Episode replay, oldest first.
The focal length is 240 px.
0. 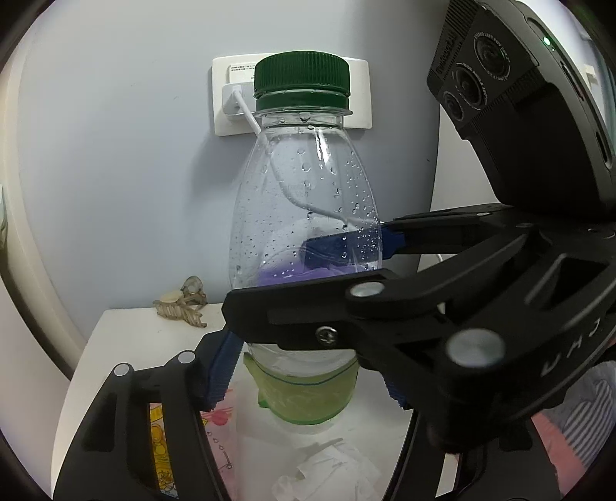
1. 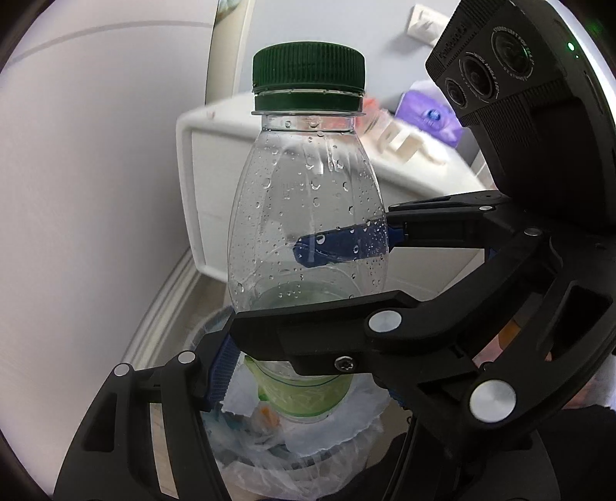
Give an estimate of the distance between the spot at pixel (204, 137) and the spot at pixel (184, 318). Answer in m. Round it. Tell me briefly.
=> It's about 0.41 m.
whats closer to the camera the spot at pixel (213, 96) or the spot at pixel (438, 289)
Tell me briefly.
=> The spot at pixel (438, 289) is in front.
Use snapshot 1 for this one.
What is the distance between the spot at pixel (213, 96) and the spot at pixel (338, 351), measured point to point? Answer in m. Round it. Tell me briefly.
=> Roughly 0.63 m.
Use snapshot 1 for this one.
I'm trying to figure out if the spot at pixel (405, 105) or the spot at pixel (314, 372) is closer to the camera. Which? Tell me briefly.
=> The spot at pixel (314, 372), by the look of it.
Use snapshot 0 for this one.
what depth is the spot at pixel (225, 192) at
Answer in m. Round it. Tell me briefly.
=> Around 0.38 m.
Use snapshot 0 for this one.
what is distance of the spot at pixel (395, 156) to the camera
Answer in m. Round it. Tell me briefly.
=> Estimated at 0.40 m.
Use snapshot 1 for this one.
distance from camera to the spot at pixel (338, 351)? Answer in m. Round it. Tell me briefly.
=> 0.06 m, roughly.
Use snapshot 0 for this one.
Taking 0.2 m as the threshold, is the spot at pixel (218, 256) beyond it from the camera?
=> yes
